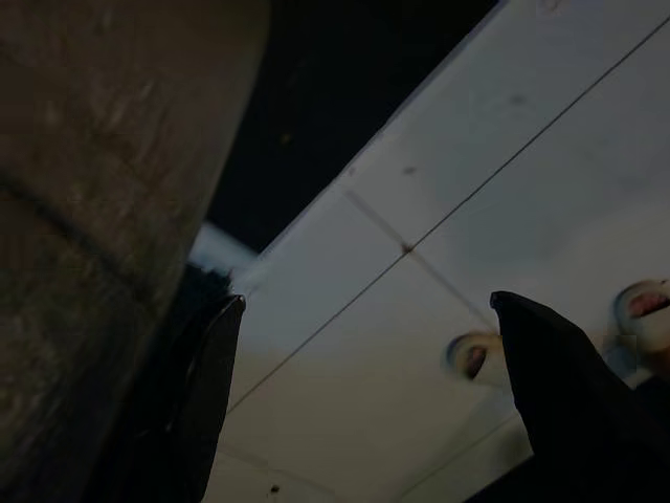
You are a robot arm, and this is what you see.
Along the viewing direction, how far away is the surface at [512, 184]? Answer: 62.9 centimeters.
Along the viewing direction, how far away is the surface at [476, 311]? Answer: 75.3 centimeters.
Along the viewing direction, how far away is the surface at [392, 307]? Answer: 72.6 centimeters.
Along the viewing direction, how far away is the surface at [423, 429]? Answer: 85.0 centimeters.
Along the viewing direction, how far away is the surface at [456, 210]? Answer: 64.2 centimeters.
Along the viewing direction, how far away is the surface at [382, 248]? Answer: 67.5 centimeters.
